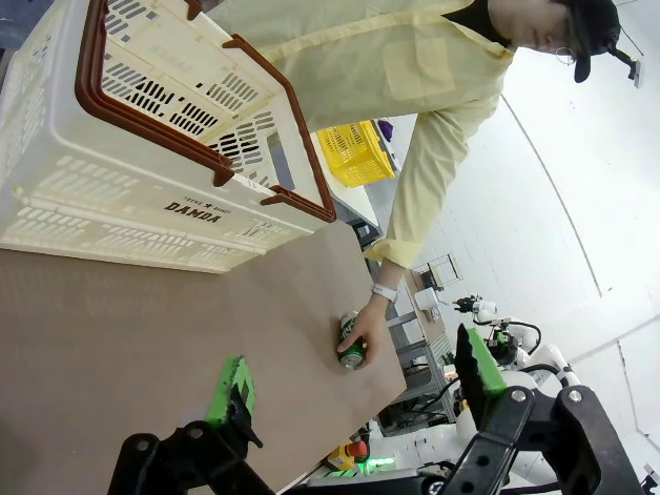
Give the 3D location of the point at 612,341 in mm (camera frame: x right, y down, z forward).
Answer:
(3221, 1050, 3399)

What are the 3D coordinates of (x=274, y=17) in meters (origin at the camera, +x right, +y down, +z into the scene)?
(-0.113, -0.469, 0.672)

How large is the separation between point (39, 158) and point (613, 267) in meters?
4.725

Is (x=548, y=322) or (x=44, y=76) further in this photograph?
(x=548, y=322)

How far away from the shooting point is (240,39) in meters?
0.449

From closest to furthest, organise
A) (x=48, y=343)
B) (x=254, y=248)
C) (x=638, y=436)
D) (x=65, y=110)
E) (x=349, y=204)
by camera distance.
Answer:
(x=65, y=110) < (x=48, y=343) < (x=254, y=248) < (x=349, y=204) < (x=638, y=436)

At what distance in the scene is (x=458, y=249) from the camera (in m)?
4.317

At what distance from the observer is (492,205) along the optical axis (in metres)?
4.158

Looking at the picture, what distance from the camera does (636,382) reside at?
318.8 centimetres

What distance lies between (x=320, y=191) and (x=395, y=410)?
9.207 feet

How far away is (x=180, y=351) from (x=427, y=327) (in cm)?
248.3

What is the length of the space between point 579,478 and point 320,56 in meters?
0.786

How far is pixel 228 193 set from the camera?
0.340 m

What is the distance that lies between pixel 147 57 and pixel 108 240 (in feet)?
0.817

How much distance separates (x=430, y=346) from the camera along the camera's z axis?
8.483ft

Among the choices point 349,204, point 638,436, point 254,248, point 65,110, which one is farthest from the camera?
point 638,436

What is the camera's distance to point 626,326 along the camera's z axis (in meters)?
3.331

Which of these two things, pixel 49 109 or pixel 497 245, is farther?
pixel 497 245

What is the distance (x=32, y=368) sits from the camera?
0.821ft

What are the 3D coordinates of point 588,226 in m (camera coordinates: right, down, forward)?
(2.930, -0.254, 3.627)

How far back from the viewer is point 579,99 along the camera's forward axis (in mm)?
3666

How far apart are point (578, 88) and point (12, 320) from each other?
5177 mm
